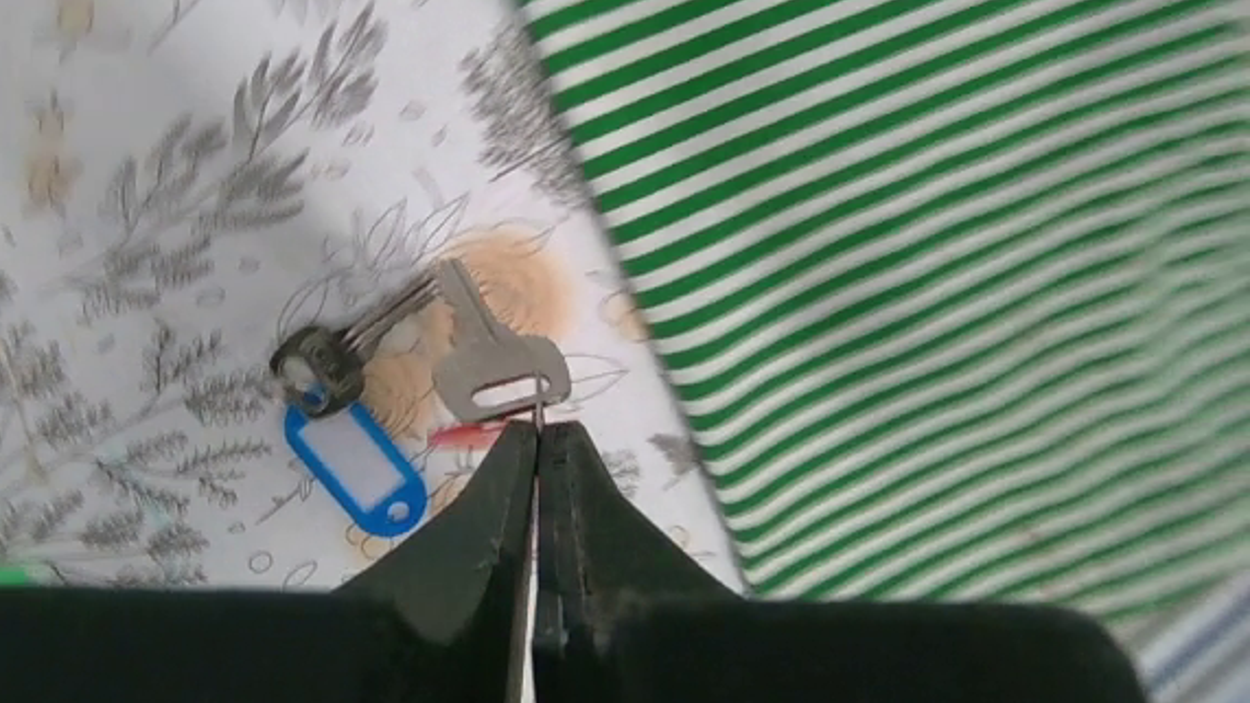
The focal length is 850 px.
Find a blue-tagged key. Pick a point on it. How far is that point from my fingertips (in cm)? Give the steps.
Where the fingertips would meet: pixel (533, 439), depth ≈ 14.9 cm
Blue-tagged key: pixel (346, 452), depth ≈ 23.4 cm
Ahead = object depth − fingertip depth = 23.4 − 14.9 = 8.5 cm
Right of the fingertips ≈ -5.3 cm
Down from the fingertips ≈ 1.4 cm
Total distance = √(ahead² + right² + down²) = √(8.5² + (-5.3)² + 1.4²) = 10.1 cm
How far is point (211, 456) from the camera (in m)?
0.23
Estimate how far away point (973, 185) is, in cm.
24.8
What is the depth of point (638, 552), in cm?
8.7
